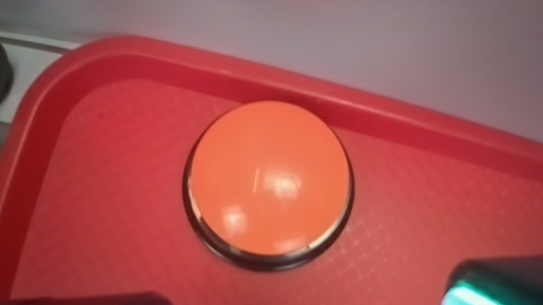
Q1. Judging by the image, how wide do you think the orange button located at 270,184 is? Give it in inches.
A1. ~3.0 in

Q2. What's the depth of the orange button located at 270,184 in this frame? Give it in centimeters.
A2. ~15.4 cm

